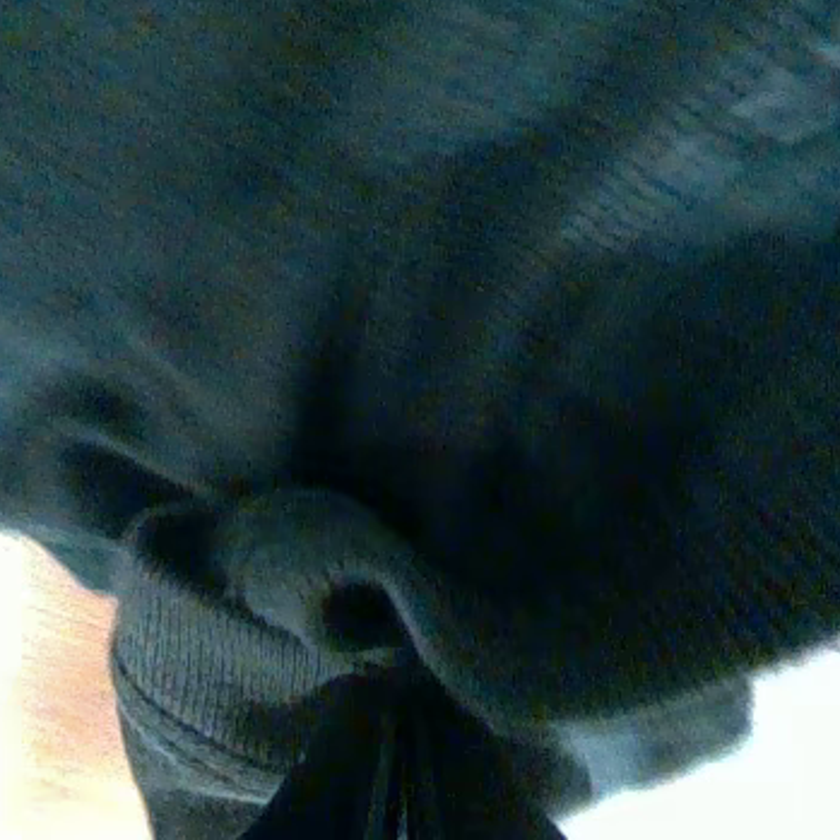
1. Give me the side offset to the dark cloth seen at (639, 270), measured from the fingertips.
Right by 0.04 metres.
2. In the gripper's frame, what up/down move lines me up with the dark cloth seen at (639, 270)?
Up by 0.04 metres.
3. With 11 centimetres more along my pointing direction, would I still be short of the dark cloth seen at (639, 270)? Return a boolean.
False
